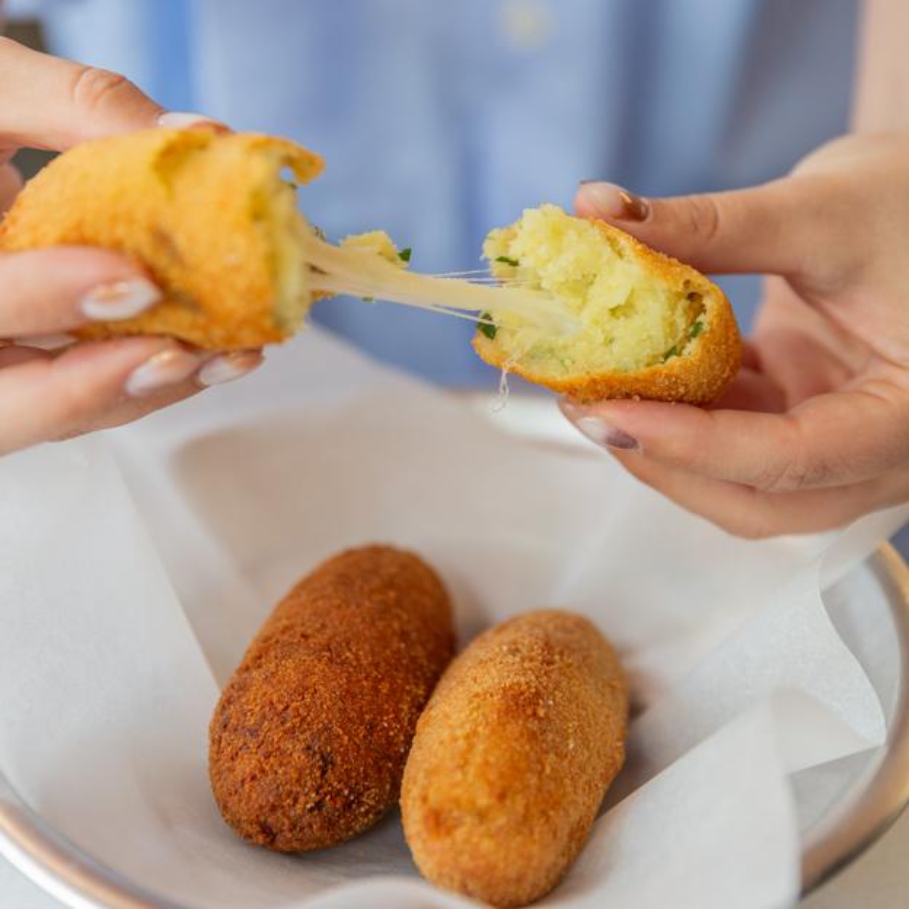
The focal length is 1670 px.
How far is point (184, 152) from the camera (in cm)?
29.0
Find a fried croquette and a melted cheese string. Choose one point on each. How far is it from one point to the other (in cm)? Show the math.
Fried croquette: at (331, 701), depth ≈ 33.2 cm
Melted cheese string: at (424, 287), depth ≈ 31.9 cm
Offset across the image ≈ 8.3 cm
Depth offset = 33.2 − 31.9 = 1.3 cm
Distance = √(offset across the image² + depth offset²) = √(8.3² + 1.3²) = 8.4 cm
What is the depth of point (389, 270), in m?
0.319
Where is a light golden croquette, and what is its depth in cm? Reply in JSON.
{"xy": [514, 759], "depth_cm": 30.7}
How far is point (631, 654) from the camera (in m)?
0.387
